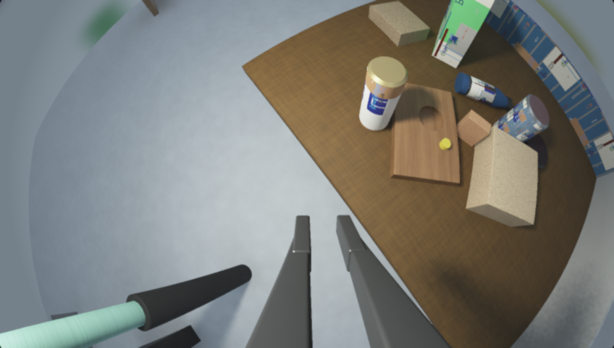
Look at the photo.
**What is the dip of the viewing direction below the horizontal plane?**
74°

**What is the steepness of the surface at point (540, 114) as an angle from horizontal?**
0°

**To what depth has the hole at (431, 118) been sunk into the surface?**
0.01 m

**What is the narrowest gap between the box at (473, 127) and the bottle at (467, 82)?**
0.07 m

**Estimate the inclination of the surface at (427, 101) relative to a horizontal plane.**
1°

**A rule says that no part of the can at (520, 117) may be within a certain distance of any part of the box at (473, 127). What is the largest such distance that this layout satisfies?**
0.06 m

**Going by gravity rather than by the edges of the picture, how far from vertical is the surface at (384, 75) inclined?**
90°

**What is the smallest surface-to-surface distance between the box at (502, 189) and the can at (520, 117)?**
0.01 m

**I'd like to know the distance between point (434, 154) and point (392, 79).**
0.15 m

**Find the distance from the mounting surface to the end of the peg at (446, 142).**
0.01 m

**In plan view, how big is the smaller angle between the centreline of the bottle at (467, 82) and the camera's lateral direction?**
16°

